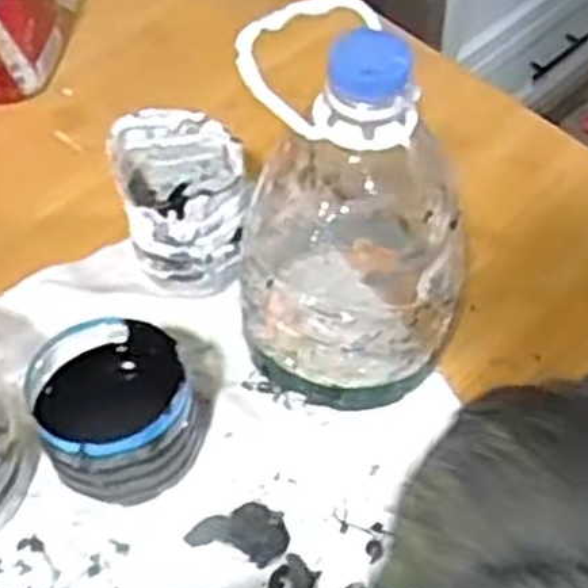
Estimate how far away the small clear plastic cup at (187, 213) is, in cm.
49.0
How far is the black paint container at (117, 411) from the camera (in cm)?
43.4
